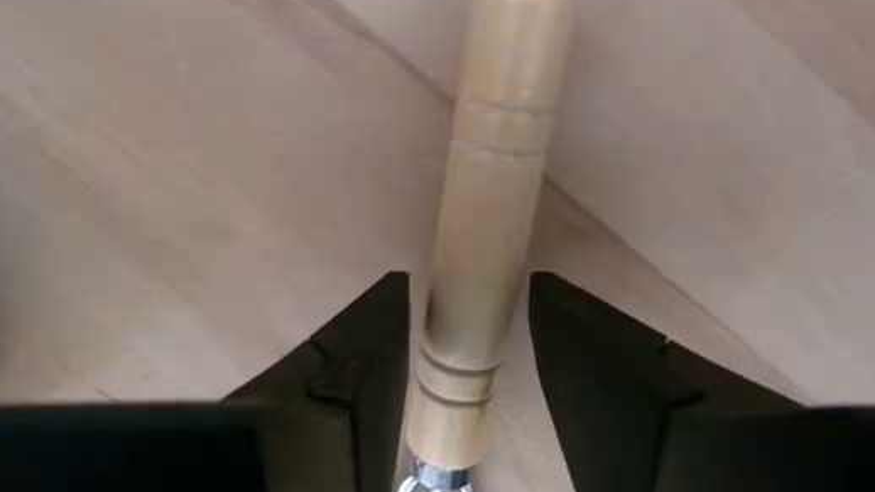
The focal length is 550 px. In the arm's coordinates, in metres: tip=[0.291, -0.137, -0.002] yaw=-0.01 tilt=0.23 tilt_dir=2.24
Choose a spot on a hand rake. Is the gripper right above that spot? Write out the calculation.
Hand rake: at (490, 218)
Going straight down, the gripper lands at: (474, 301)
Error right in the image ≈ 0.004 m
Error up in the image ≈ 0.018 m
Image right, in the arm's axes = (cos(yaw), sin(yaw)) = (cos(-0.01), sin(-0.01)) = (1.000, -0.010)
Image up, in the arm's axes = (-sin(yaw), cos(yaw)) = (0.010, 1.000)
Move = error right * image right + error up * image up = 0.004 * (1.000, -0.010) + 0.018 * (0.010, 1.000) = (0.004, 0.018) m
Target = tip + move = (0.291, -0.137) + (0.004, 0.018) = (0.295, -0.119) m
Distance to move = sqrt(0.004^2 + 0.018^2) = 0.018 m
Lined up (within 0.02 m)? 0.018 < 0.02, so yes
